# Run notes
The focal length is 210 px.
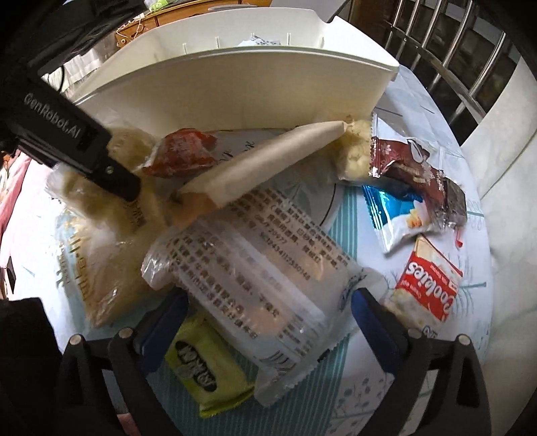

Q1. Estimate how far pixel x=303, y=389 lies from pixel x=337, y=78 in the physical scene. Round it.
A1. about 22 cm

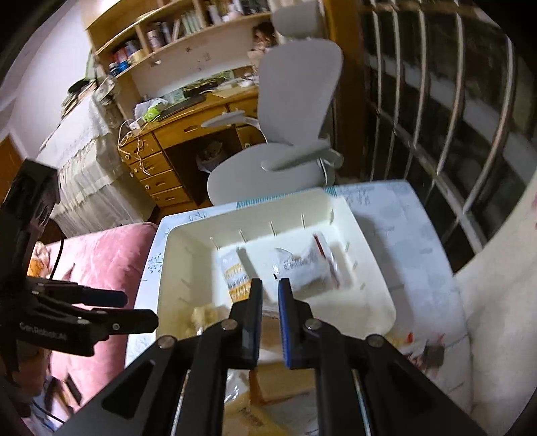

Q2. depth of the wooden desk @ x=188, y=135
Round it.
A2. about 104 cm

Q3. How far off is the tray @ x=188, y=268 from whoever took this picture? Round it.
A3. about 38 cm

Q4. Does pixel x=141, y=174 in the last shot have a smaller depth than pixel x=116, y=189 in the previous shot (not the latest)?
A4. nope

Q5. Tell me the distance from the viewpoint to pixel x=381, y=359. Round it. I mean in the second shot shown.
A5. about 6 cm

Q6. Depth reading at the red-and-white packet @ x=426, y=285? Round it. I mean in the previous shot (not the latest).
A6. about 12 cm

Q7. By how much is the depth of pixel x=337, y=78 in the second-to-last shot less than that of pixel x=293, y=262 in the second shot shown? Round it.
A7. 19 cm

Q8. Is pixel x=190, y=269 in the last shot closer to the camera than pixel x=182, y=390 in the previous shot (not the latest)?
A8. nope

